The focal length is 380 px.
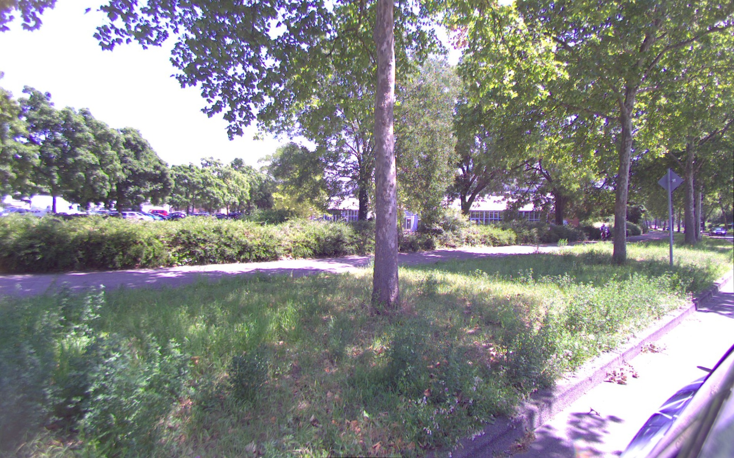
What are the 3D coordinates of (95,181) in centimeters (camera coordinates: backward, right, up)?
(-2985, -2095, 323)

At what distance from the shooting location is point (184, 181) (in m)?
62.5

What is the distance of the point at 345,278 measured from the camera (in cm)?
844

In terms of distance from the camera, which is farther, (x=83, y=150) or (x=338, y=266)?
(x=83, y=150)

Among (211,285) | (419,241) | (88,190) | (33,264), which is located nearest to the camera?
(211,285)

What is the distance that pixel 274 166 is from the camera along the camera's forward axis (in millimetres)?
20529

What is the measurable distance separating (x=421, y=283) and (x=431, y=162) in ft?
35.1

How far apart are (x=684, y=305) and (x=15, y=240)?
13866mm

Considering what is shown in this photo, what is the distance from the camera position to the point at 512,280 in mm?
8555

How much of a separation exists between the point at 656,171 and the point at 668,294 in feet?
112

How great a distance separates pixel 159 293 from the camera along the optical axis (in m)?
6.18

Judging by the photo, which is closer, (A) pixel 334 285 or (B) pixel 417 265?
(A) pixel 334 285

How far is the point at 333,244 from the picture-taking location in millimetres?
14147

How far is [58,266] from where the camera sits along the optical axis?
356 inches

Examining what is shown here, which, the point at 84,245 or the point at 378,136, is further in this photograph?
the point at 84,245

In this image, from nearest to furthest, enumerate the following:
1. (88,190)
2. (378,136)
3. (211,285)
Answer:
(378,136), (211,285), (88,190)

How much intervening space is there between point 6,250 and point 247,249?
5.59m

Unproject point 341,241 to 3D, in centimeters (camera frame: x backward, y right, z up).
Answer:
(-1441, -77, -61)

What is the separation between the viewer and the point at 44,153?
27548mm

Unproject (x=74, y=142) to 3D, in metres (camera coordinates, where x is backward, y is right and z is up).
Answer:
(-28.37, -21.47, 5.91)

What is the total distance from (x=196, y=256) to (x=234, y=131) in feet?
16.6

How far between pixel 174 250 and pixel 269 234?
3007 millimetres

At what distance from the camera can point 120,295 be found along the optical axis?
596cm
